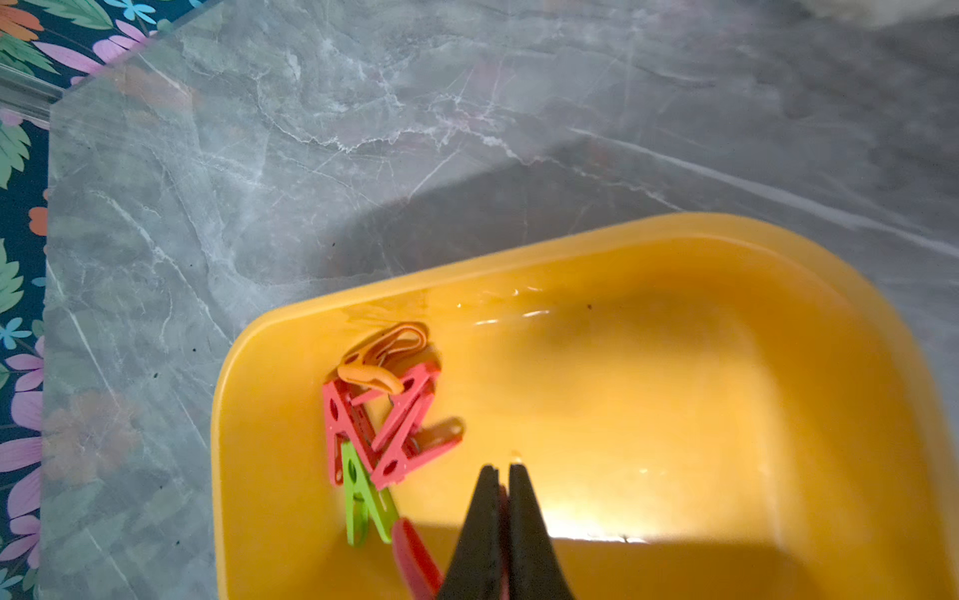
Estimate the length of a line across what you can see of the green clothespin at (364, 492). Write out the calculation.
True size ~ 2.4 cm
Opposite edges: (345, 494), (388, 491)
Size in pixels = sqrt((388 - 345)**2 + (494 - 491)**2) = 43 px
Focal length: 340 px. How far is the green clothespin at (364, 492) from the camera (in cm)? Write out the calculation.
Depth = focal length * true size / size in pixels = 340 * 2.4 / 43 = 19.0 cm
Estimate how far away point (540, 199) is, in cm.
17.2
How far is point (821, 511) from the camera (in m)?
0.120
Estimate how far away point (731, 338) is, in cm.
13.8
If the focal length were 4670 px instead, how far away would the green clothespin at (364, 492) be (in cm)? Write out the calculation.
Depth = focal length * true size / size in pixels = 4670 * 2.4 / 43 = 260.7 cm
